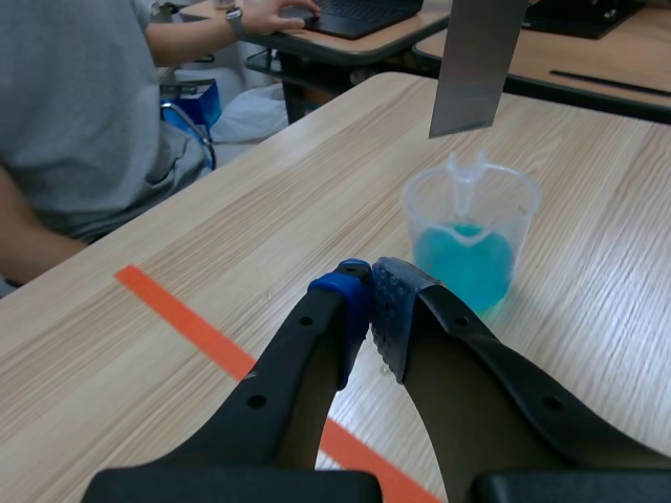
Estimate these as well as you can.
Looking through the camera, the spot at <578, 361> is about 0.284 m away.
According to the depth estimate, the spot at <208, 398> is 0.287 m from the camera.
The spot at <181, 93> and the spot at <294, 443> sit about 2.253 m from each other.
